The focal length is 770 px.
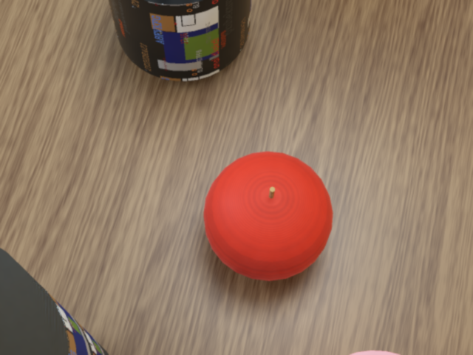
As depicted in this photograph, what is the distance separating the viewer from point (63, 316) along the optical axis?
28.1 cm

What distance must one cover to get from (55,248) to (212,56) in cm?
14.2

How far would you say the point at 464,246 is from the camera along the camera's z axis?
1.443 ft

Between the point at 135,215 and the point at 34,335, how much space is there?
21.6 centimetres

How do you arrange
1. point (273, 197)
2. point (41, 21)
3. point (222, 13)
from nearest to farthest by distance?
point (273, 197) < point (222, 13) < point (41, 21)

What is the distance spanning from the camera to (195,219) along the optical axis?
0.443 metres

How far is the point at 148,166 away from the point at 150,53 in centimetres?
6.6

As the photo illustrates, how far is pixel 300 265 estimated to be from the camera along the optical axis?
0.394m

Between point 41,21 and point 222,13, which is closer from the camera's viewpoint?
point 222,13

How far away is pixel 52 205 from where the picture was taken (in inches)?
17.52

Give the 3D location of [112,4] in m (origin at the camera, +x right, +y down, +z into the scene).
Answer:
(-0.068, -0.095, 0.425)

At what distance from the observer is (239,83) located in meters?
0.474

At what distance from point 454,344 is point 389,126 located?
0.132 m

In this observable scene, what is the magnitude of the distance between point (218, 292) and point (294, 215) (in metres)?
0.076

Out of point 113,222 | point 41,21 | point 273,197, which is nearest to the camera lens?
point 273,197

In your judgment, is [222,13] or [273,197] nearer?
[273,197]

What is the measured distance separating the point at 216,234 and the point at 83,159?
0.358ft

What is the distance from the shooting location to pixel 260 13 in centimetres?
49.2

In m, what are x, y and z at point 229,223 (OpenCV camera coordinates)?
(-0.003, 0.023, 0.385)

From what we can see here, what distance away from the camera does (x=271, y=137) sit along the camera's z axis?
0.462 meters

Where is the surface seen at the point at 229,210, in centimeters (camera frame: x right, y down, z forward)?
(-0.3, 1.6, 38.5)

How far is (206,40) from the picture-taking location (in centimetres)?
42.9

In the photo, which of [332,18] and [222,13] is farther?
[332,18]
